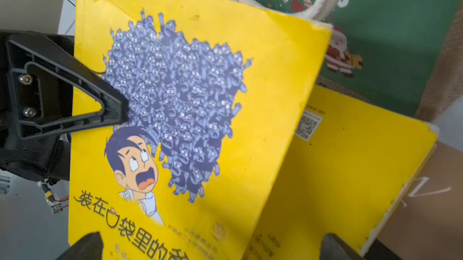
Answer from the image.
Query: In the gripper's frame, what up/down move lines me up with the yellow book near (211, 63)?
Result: Up 62 millimeters
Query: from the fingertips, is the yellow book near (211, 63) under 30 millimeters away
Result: Nope
